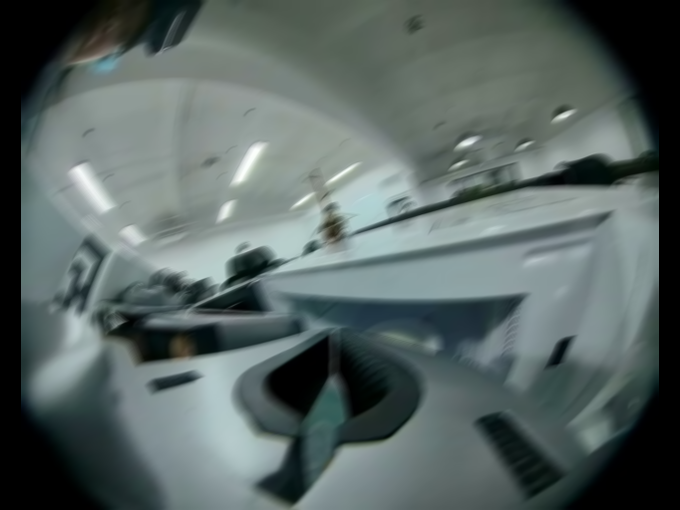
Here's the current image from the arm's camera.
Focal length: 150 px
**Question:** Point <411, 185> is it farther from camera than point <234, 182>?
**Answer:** yes

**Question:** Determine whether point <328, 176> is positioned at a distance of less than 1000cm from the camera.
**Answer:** yes

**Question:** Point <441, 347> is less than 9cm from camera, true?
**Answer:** no

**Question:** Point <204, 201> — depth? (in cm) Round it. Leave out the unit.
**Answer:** 318

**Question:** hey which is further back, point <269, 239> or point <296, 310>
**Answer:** point <269, 239>

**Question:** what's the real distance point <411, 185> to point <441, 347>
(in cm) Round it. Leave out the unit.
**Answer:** 522

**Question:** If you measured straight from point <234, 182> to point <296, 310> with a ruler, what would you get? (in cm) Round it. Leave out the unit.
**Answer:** 344

